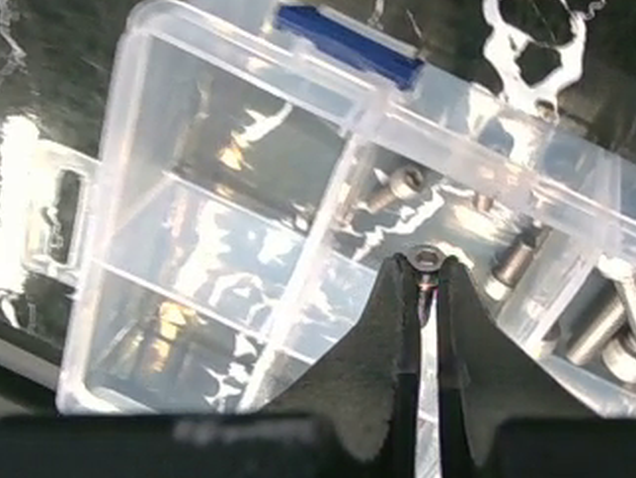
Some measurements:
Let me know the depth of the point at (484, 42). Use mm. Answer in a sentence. The point at (484, 42) is at a depth of 166 mm.
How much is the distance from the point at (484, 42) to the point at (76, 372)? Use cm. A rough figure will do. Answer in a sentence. Taking depth into account, the point at (484, 42) and the point at (76, 372) are 14 cm apart.
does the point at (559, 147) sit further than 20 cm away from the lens no
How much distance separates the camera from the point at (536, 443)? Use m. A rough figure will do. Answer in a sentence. The estimated depth of the point at (536, 443) from the camera is 0.03 m.
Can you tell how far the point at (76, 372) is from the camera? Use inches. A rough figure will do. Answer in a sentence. Seen from the camera, the point at (76, 372) lies at a depth of 9 in.
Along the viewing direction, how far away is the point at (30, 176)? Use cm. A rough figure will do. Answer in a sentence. The range from the camera to the point at (30, 176) is 24 cm.
